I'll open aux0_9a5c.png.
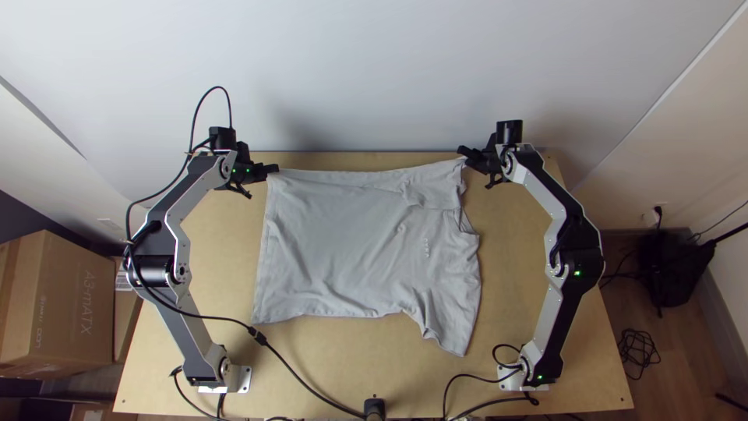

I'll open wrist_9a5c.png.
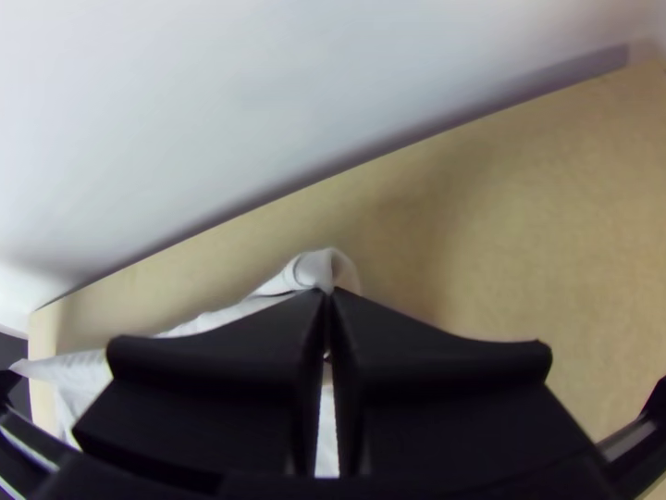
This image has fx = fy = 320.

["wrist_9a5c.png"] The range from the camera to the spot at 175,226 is 31.4cm.
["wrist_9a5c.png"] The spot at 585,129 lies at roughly 15.7cm from the camera.
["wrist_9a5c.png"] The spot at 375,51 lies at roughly 17.5cm from the camera.
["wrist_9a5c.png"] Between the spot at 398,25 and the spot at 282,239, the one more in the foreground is the spot at 398,25.
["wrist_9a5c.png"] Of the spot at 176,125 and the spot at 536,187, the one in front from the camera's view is the spot at 536,187.
